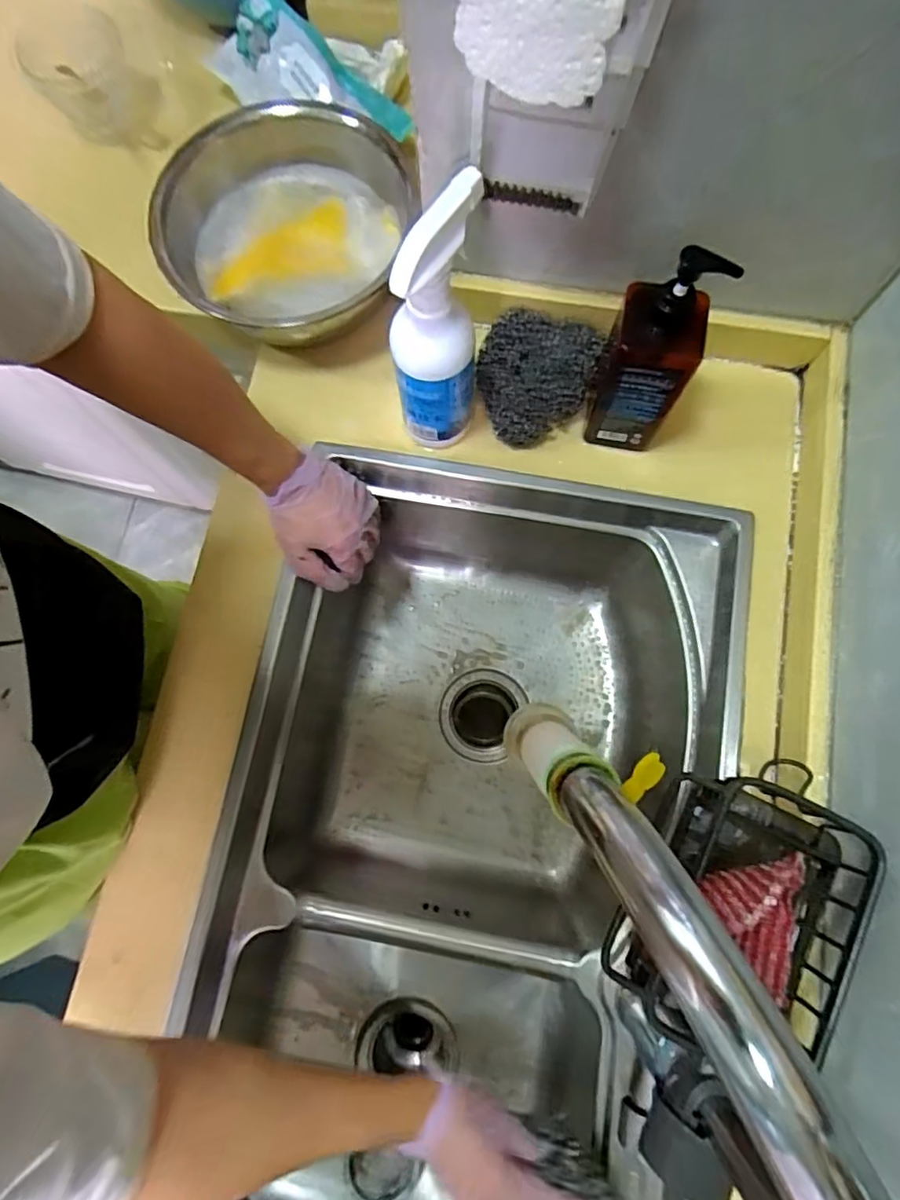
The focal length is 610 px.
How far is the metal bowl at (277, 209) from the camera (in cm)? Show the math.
Edges: (148, 208), (421, 208)
Actual size ~ 26.5 cm
Size in the image = 421 - 148 = 273 px
Depth = focal length * actual size / size in the image = 610 * 26.5 / 273 = 59.2 cm
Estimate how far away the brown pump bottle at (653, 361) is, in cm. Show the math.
Edges: (701, 246), (604, 447)
Actual size ~ 18.3 cm
Size in the image = sqrt((701 - 604)**2 + (447 - 246)**2) = 223 px
Depth = focal length * actual size / size in the image = 610 * 18.3 / 223 = 50.1 cm
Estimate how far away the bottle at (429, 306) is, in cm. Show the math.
Edges: (453, 176), (441, 448)
Actual size ~ 21.9 cm
Size in the image = sqrt((453 - 441)**2 + (448 - 176)**2) = 272 px
Depth = focal length * actual size / size in the image = 610 * 21.9 / 272 = 49.1 cm
